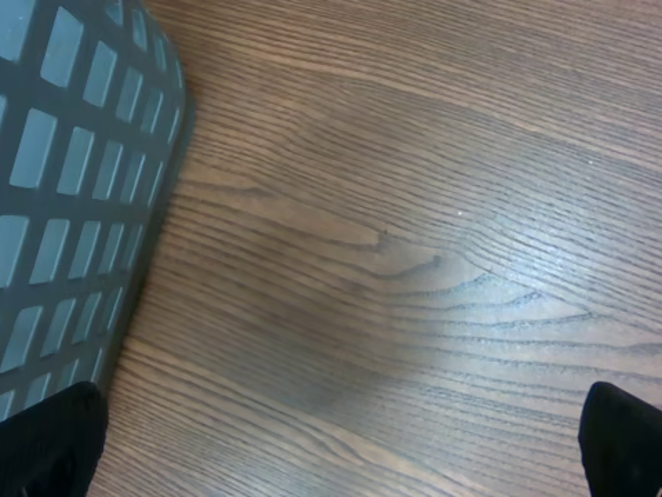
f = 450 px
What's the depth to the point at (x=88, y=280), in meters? It's 0.210m away.
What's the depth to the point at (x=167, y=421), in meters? It's 0.294m away.
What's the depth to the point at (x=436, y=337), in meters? It's 0.274m away.
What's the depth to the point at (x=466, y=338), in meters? It's 0.271m away.
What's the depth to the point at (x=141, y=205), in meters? It's 0.239m away.
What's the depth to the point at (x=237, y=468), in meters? It's 0.288m away.
